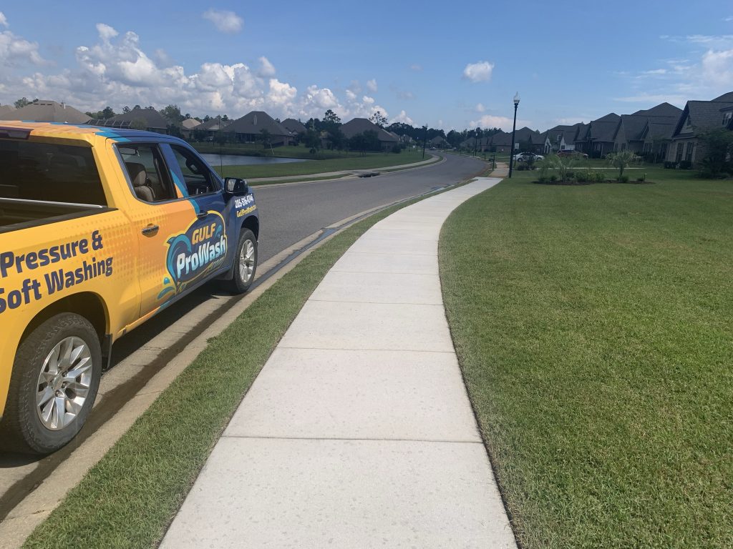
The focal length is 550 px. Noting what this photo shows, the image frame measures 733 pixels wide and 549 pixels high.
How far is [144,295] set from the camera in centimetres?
438

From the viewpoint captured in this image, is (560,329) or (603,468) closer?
(603,468)

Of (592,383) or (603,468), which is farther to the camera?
(592,383)

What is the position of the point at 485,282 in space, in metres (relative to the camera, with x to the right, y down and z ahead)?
(1.61, 0.11, 7.47)

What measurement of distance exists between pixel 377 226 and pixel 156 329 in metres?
7.50

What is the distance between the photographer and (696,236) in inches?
455

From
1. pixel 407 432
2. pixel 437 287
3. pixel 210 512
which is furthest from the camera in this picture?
pixel 437 287

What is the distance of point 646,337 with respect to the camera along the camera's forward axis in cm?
538

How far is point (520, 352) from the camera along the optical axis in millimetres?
4945

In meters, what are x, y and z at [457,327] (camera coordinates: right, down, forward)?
(0.94, 0.55, 5.67)

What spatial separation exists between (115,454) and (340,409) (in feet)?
4.77

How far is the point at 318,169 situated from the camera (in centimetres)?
3891

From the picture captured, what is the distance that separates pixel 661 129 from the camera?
2418 inches

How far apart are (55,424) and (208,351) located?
1668 mm

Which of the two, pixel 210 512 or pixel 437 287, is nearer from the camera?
pixel 210 512

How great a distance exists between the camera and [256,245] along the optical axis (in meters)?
7.41

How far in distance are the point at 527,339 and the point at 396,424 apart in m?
2.05

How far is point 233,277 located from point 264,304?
711 mm

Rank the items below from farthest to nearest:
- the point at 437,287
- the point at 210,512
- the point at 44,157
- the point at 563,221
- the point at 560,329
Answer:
the point at 563,221 → the point at 437,287 → the point at 560,329 → the point at 44,157 → the point at 210,512

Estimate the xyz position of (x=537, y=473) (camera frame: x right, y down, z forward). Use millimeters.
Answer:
(970, 1133, 3143)

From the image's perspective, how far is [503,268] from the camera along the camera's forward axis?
8.30 m

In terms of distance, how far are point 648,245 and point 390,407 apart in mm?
8346

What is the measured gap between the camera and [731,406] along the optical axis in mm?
4000
